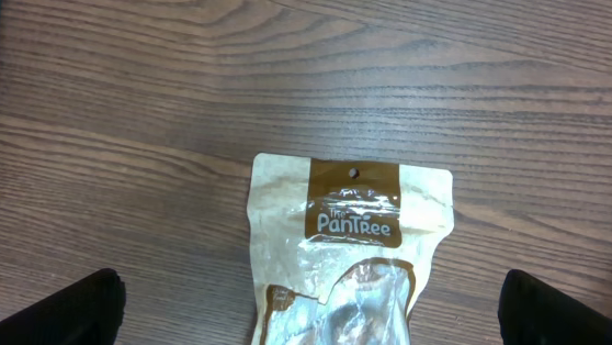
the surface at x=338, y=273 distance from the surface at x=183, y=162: 144 millimeters.
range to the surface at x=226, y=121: 273 millimeters.
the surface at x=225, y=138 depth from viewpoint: 274 millimeters.
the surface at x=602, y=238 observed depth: 286 millimeters.
